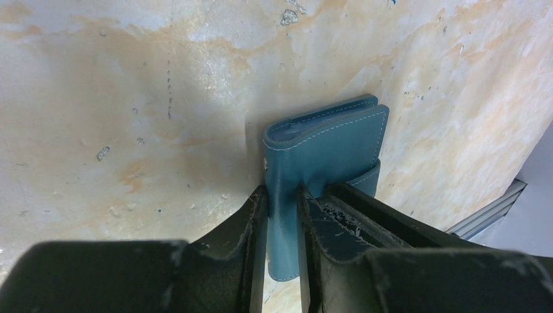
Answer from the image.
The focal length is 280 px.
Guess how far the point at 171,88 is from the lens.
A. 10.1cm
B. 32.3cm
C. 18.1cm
A.
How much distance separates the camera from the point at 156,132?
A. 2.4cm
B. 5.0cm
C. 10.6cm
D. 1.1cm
C.
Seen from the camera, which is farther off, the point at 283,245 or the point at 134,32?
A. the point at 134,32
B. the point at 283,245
B.
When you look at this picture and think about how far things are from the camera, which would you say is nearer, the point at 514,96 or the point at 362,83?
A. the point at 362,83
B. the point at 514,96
A.
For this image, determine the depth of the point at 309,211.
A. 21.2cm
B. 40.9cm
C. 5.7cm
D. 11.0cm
D.
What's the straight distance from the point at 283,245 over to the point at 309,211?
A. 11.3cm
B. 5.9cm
B.
